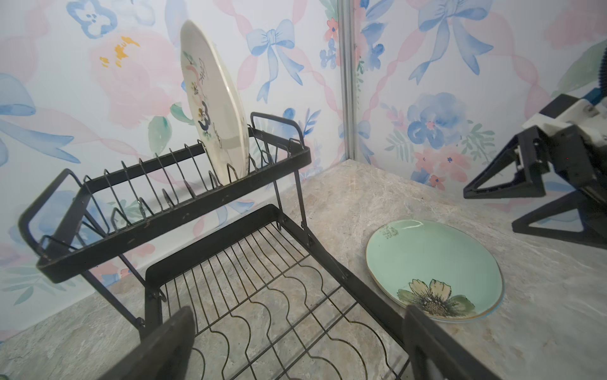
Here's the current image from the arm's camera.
<question>How much more forward travel do the fingers need to be level with the black dish rack at pixel [254, 252]?</question>
<answer>11.8 inches.</answer>
<question>Is the plate at pixel [433, 268] on the left or right of the gripper as seen in the photo?</question>
<answer>Right.</answer>
<question>In the approach direction, what's the distance between the fingertips and the plate at pixel [433, 268]?</question>
<answer>8.4 inches.</answer>
